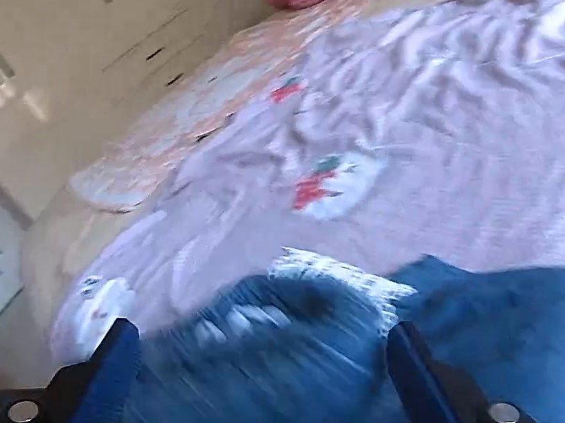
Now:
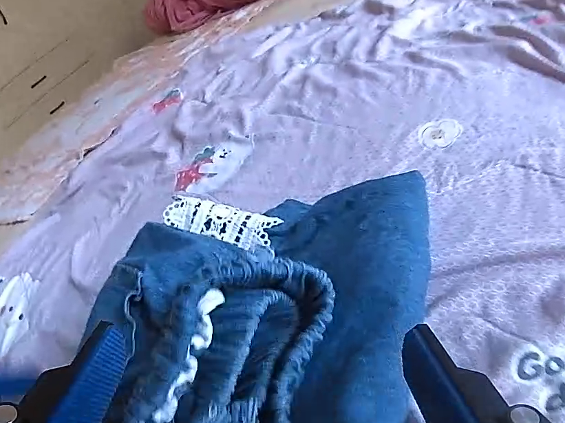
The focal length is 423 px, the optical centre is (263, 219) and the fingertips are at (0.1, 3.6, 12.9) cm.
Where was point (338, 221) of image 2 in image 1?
[494, 317]
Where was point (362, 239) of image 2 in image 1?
[522, 355]
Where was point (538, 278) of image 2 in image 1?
out of view
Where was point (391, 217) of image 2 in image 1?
[564, 333]
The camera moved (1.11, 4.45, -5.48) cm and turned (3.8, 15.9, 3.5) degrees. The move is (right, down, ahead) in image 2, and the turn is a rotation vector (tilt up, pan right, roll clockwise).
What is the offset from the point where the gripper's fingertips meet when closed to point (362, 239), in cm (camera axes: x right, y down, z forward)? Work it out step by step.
Match in image 1: (522, 355)
Lens distortion: too large to triangulate
Depth ≈ 19.4 cm
Right of the camera = (x - centre x) · depth / focal length = (362 - 263) · 19.4 / 423 = 4.5 cm
Down from the camera = (y - centre y) · depth / focal length = (239 - 219) · 19.4 / 423 = 0.9 cm
From the fingertips = (right, down, depth) - fingertips = (4.5, 0.9, 19.4) - (0.1, 3.6, 12.9) = (4.4, -2.7, 6.5) cm
Between the fingers? no
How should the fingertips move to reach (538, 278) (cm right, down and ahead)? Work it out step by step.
Match in image 1: out of view, so can't triangulate
Depth ≈ 16.2 cm
Right of the camera ≈ 12.6 cm
Down from the camera ≈ 2.7 cm
From the fingertips = (right, down, depth) - fingertips = (12.6, 2.7, 16.2) - (0.1, 3.6, 12.9) = (12.5, -0.9, 3.3) cm
Between the fingers? no
